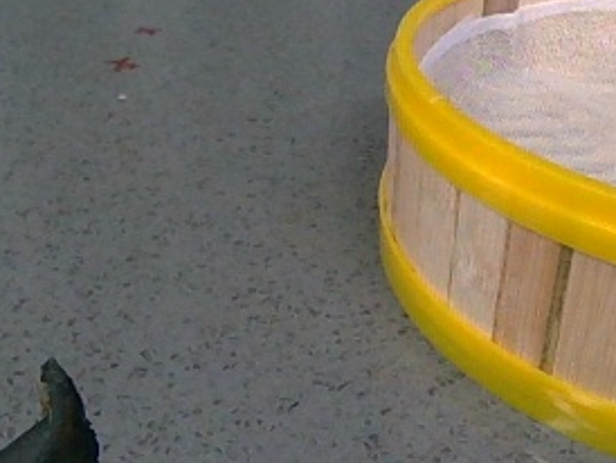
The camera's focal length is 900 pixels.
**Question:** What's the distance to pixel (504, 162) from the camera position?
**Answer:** About 0.203 meters from the camera.

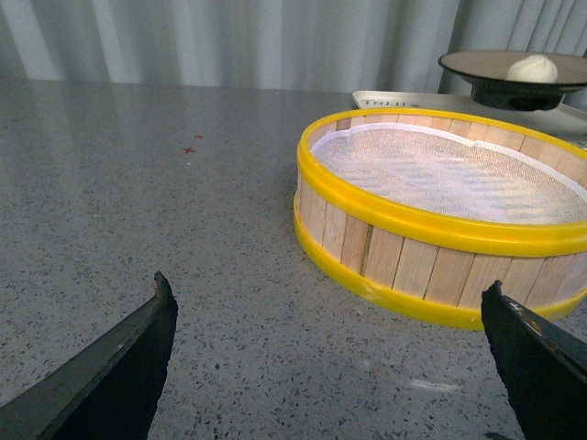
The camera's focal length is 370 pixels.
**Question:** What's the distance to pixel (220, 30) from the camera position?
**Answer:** About 0.665 meters from the camera.

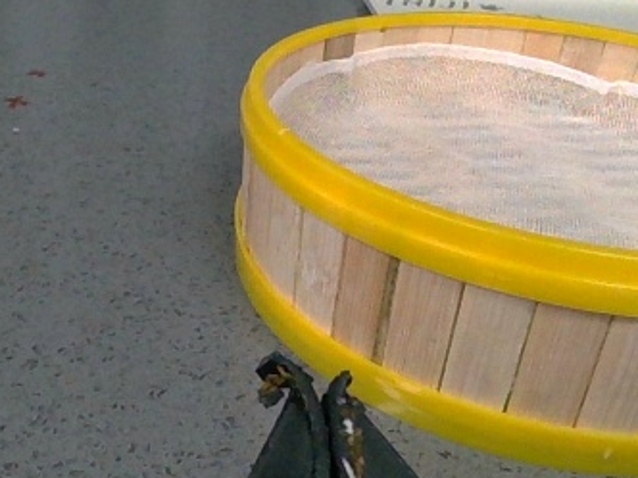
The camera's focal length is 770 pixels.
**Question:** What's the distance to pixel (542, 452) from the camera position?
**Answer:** About 0.213 meters from the camera.

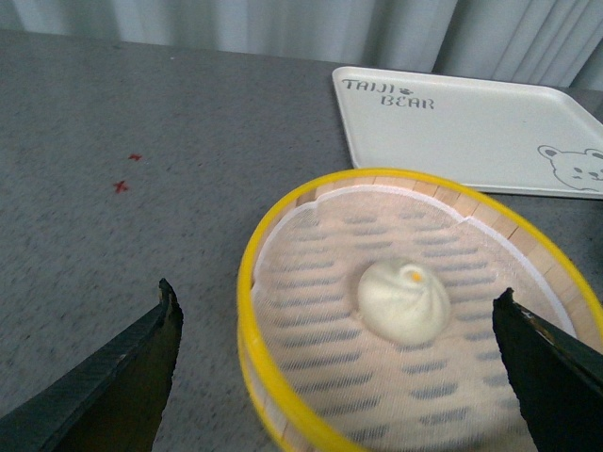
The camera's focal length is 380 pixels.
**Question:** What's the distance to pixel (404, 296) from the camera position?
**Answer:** About 0.219 meters from the camera.

